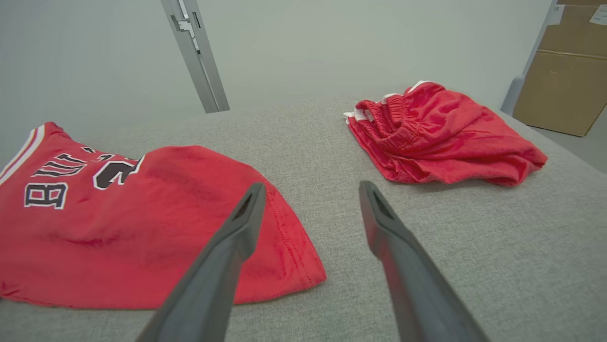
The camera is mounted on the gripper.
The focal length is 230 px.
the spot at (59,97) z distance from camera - 64 cm
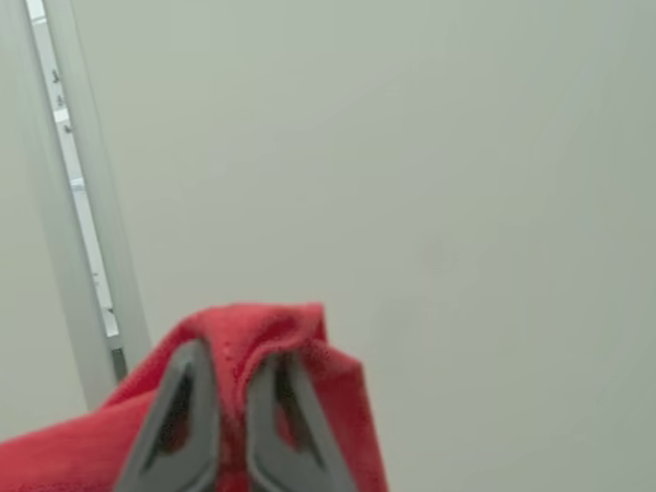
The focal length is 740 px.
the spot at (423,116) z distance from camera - 78 cm
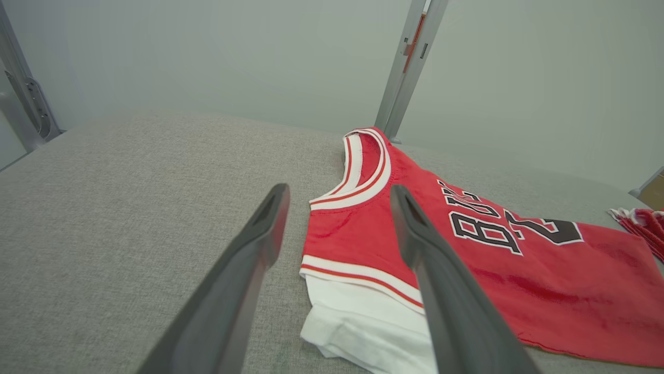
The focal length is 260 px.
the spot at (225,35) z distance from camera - 60 cm
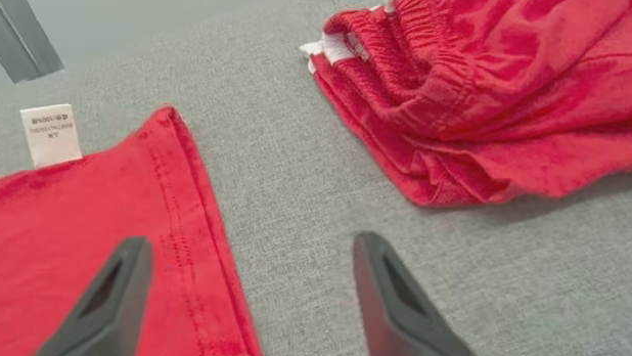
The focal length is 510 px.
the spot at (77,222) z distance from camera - 24 cm
